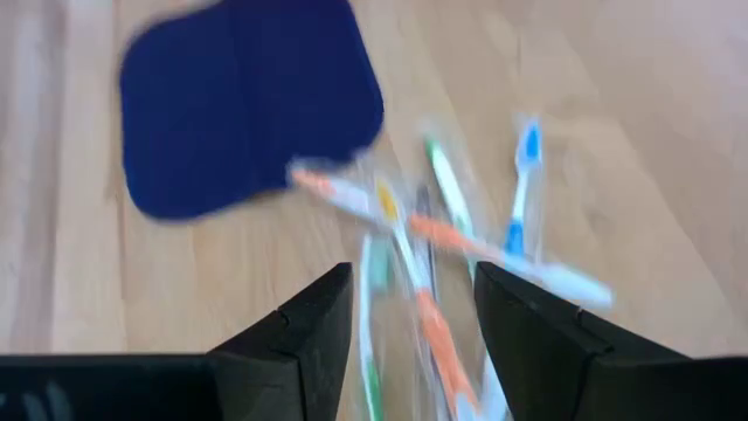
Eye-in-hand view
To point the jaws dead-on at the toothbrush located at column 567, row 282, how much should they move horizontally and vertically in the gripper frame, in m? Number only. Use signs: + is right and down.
0.094, 0.052

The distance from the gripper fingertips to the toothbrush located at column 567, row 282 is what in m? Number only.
0.135

